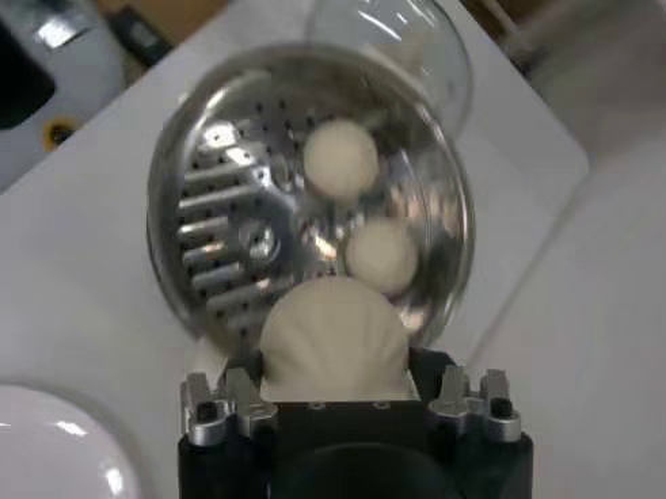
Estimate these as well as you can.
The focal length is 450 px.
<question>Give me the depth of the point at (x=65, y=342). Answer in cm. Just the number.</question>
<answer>48.4</answer>
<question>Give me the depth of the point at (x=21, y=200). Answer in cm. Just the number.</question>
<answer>49.0</answer>
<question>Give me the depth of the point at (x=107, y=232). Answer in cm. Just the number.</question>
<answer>51.8</answer>
